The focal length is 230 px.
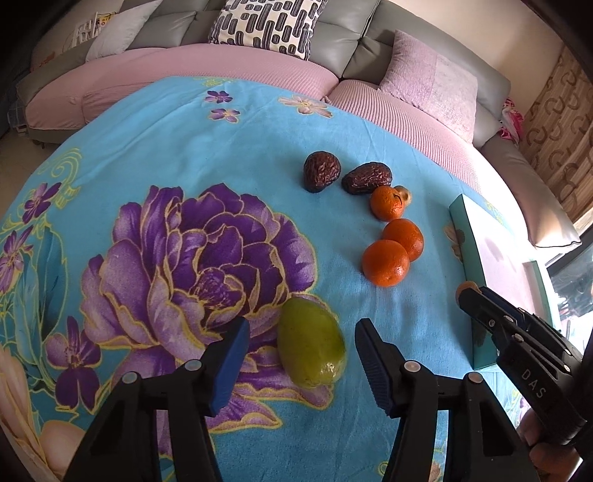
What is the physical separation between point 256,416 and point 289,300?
0.07m

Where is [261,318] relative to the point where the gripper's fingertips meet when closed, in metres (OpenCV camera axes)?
(-0.023, 0.000, 0.003)

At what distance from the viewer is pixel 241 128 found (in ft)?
0.73

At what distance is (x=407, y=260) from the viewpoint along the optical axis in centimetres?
15.5

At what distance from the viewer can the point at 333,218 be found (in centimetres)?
19.1

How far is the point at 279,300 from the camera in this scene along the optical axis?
141mm

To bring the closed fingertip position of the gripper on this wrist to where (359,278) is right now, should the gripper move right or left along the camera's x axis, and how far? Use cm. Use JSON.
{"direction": "right", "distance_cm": 4.4}

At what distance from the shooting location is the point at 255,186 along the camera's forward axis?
0.18 meters

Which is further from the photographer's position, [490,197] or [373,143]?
[490,197]

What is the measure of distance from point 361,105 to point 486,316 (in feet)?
1.58

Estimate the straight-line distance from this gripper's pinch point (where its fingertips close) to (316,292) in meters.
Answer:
0.03

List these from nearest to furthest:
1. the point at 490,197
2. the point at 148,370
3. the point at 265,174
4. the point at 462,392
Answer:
the point at 462,392 → the point at 148,370 → the point at 265,174 → the point at 490,197

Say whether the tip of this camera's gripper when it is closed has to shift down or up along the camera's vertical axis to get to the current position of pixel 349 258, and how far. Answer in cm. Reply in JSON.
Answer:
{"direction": "up", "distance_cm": 3.7}

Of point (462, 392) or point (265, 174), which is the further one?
point (265, 174)

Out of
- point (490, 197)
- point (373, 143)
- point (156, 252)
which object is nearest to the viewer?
point (156, 252)

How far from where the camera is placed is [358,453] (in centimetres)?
10.0

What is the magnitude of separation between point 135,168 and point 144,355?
15.9cm

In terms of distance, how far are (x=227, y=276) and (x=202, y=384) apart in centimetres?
8.0

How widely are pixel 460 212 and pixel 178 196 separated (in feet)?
1.04

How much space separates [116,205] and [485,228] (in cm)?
46.7

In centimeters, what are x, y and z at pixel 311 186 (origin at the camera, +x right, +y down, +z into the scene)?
(1.0, -6.7, 19.5)

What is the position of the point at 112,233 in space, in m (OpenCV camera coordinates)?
(-0.135, -0.020, 0.121)

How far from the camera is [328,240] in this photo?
0.18 m

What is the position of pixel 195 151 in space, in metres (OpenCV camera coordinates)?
(-0.101, -0.105, 0.183)

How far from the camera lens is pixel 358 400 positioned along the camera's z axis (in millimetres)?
121

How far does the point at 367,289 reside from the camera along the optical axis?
0.16 metres
